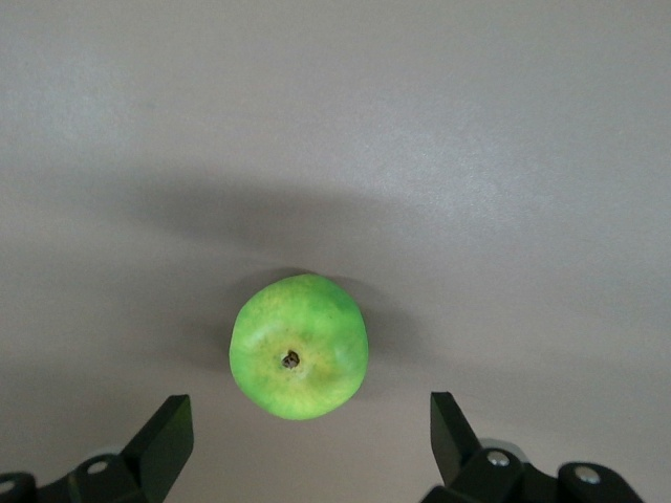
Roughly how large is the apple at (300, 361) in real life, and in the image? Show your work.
True size ≈ 7.3 cm
Opposite edges: (282, 279), (313, 417)
Apparent size = √((313 − 282)² + (417 − 279)²) = 141 px
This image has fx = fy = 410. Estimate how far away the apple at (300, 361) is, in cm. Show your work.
Depth = focal length × true size ÷ apparent size = 410 × 7.3 ÷ 141 = 21.2 cm
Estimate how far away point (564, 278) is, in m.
0.253
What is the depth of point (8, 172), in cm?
25.7
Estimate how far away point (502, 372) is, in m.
0.263
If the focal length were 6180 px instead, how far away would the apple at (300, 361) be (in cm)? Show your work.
Depth = focal length × true size ÷ apparent size = 6180 × 7.3 ÷ 141 = 320.0 cm
